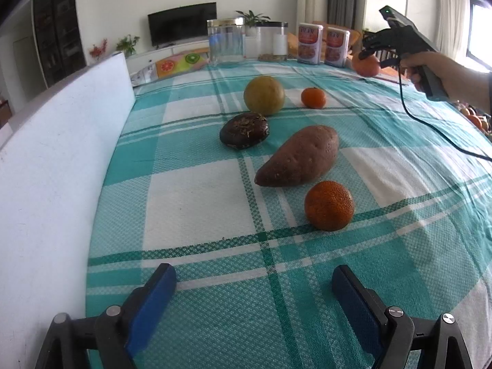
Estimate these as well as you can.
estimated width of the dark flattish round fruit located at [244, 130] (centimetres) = 4.6
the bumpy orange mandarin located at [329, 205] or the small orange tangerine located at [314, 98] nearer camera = bumpy orange mandarin
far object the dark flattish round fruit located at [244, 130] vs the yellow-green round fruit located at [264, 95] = yellow-green round fruit
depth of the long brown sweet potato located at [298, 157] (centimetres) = 13.5
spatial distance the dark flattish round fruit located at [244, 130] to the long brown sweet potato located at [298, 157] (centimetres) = 6.5
